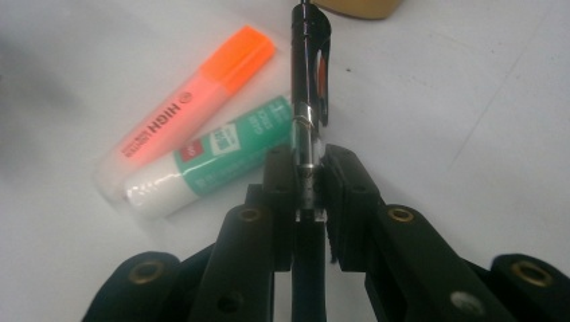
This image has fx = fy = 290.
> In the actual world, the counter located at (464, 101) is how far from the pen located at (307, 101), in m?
0.094
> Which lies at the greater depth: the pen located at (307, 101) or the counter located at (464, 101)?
counter
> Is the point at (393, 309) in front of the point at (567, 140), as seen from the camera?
yes
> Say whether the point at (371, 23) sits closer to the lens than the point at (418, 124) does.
no
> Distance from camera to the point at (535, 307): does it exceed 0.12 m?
no
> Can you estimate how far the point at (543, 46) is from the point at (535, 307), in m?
0.165
